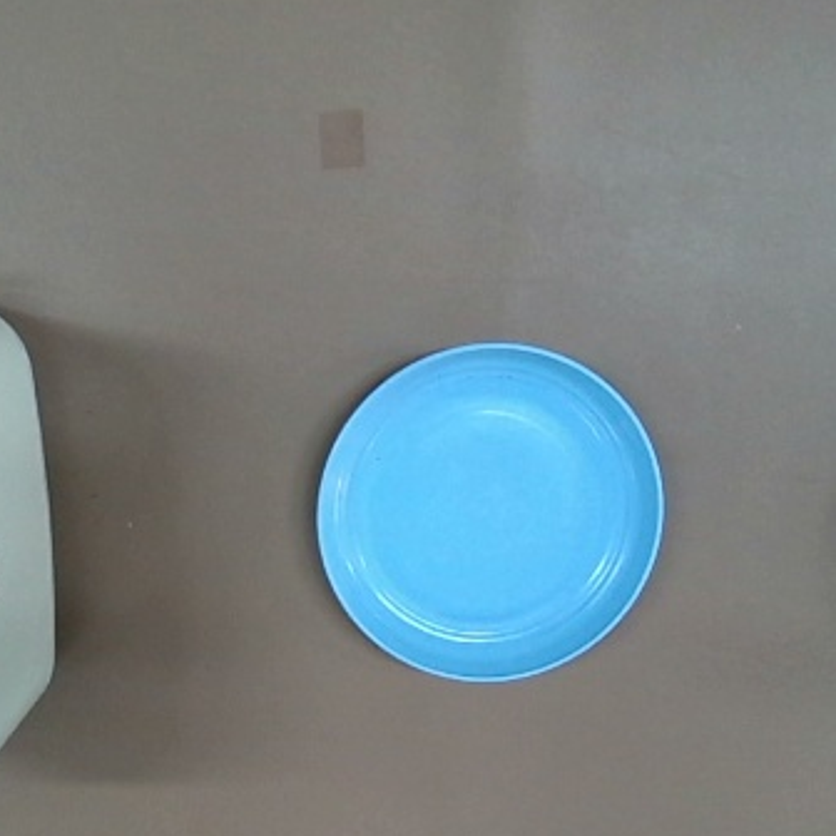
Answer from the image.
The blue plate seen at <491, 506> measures 19.8 centimetres across.
